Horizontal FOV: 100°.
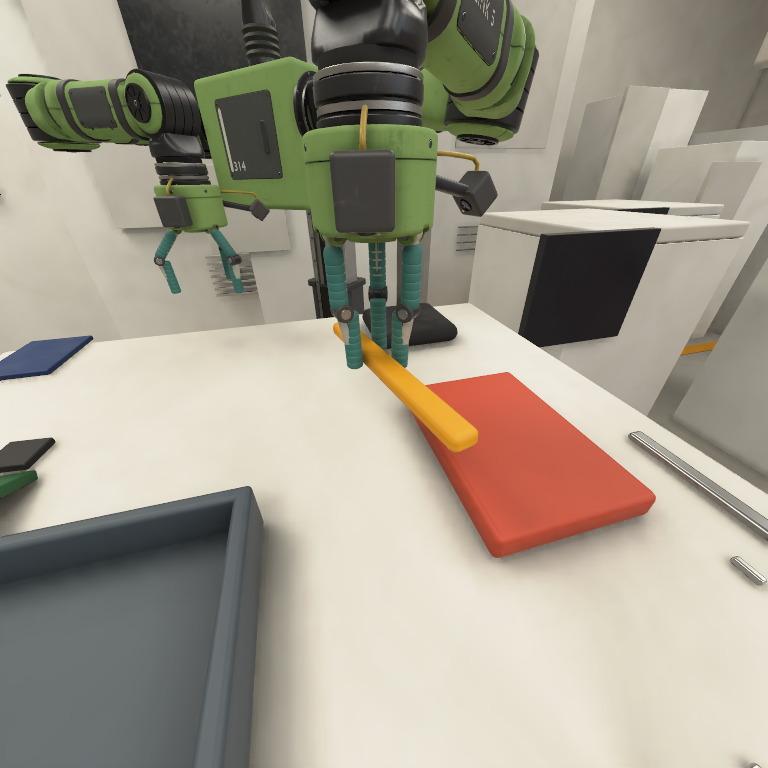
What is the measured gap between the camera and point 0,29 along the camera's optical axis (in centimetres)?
121.9

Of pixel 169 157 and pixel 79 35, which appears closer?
pixel 169 157

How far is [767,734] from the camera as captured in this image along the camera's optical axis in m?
0.154

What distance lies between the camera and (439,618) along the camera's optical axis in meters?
0.197

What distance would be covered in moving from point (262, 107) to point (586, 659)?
33.43 inches

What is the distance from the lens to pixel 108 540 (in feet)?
0.688

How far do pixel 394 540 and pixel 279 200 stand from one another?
0.696m

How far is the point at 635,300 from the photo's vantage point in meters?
1.105

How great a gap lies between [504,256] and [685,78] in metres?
4.022

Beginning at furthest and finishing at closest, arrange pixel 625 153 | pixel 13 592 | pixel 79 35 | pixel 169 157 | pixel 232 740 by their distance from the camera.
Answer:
pixel 625 153 → pixel 79 35 → pixel 169 157 → pixel 13 592 → pixel 232 740

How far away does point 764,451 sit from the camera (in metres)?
1.403

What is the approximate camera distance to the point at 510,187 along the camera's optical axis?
2.179 metres

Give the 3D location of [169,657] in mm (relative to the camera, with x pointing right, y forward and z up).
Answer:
(-117, 173, -149)

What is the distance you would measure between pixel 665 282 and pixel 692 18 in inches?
159.18

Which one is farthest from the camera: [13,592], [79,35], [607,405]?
[79,35]

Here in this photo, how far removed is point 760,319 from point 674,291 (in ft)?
2.010

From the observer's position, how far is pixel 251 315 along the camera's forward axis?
6.578 ft

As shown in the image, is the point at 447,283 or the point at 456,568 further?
the point at 447,283

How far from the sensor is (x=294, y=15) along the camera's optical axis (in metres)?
1.359

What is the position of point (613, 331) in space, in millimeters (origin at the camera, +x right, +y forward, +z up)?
(810, 1120, 185)

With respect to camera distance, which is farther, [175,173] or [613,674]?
[175,173]

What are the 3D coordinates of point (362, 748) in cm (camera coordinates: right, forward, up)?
(-1.0, 15.2, -17.4)

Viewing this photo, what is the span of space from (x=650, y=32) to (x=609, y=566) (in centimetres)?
489.2
